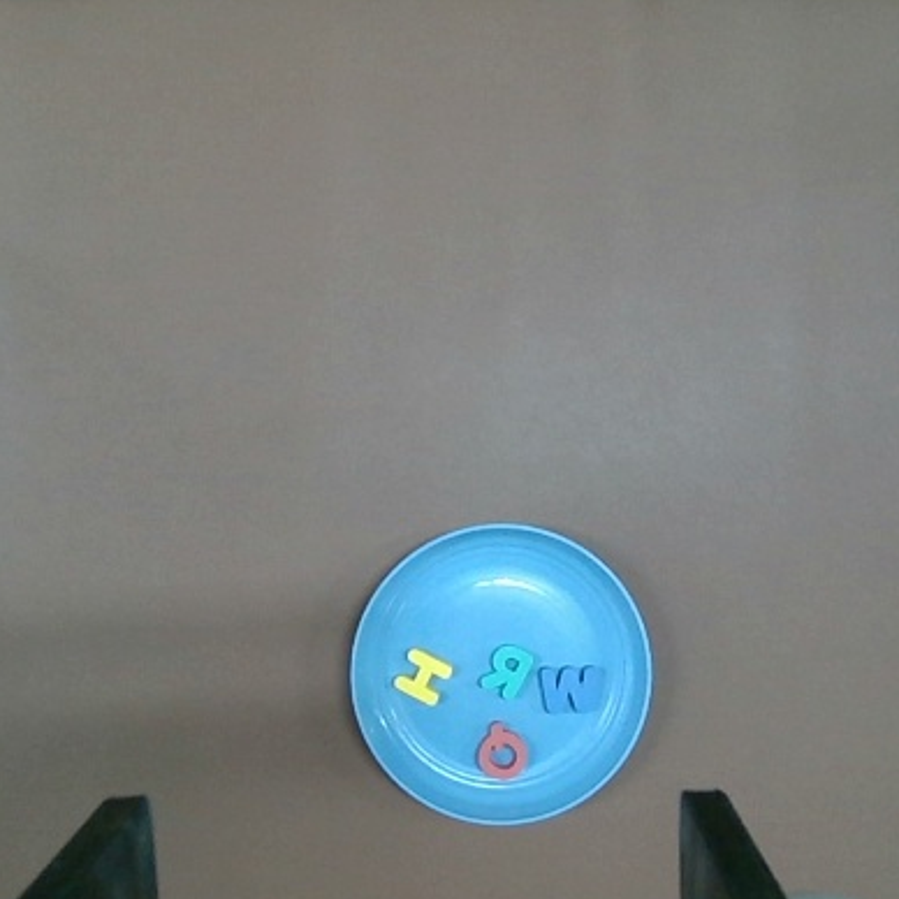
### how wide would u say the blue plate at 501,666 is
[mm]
197 millimeters

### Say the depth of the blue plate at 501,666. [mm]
604 millimeters

